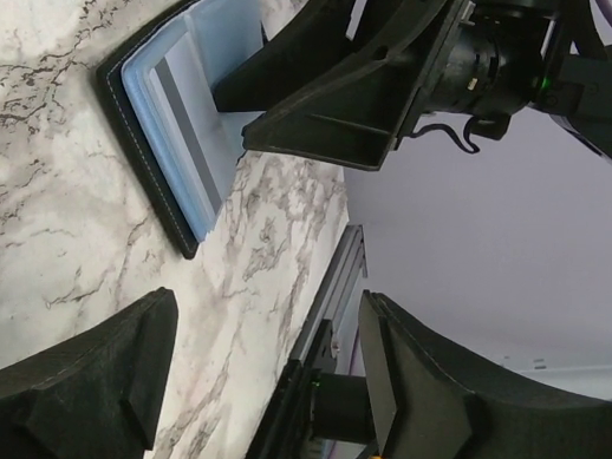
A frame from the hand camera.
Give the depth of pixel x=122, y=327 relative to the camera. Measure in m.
0.108
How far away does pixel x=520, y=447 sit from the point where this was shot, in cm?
5.1
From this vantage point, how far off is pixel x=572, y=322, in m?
0.668
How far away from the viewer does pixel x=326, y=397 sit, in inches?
16.8
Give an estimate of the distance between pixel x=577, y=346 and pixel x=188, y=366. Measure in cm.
63.7
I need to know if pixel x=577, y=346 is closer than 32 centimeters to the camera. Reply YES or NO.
NO
